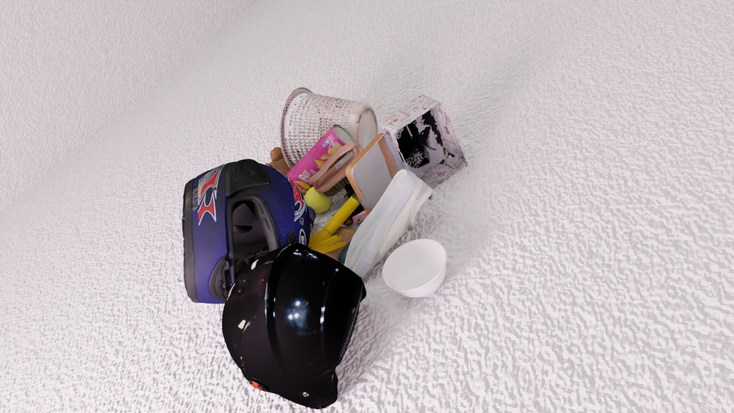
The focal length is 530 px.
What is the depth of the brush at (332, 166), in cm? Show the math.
Edge pixels: (360, 146), (318, 192)
Real size across the line of sight ~ 14.2 cm
Size in the image = sqrt((360 - 318)**2 + (192 - 146)**2) = 62 px
Depth = focal length * real size / size in the image = 530 * 14.2 / 62 = 121.4 cm
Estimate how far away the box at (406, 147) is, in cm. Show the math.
Edge pixels: (348, 180), (453, 128)
Real size across the line of sight ~ 24.6 cm
Size in the image = sqrt((453 - 348)**2 + (180 - 128)**2) = 117 px
Depth = focal length * real size / size in the image = 530 * 24.6 / 117 = 111.4 cm
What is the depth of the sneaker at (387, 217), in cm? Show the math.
Edge pixels: (419, 178), (353, 272)
Real size across the line of sight ~ 22.6 cm
Size in the image = sqrt((419 - 353)**2 + (272 - 178)**2) = 115 px
Depth = focal length * real size / size in the image = 530 * 22.6 / 115 = 104.2 cm
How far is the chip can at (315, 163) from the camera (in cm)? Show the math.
Edge pixels: (345, 130), (295, 184)
Real size across the line of sight ~ 17.7 cm
Size in the image = sqrt((345 - 295)**2 + (184 - 130)**2) = 74 px
Depth = focal length * real size / size in the image = 530 * 17.7 / 74 = 126.8 cm
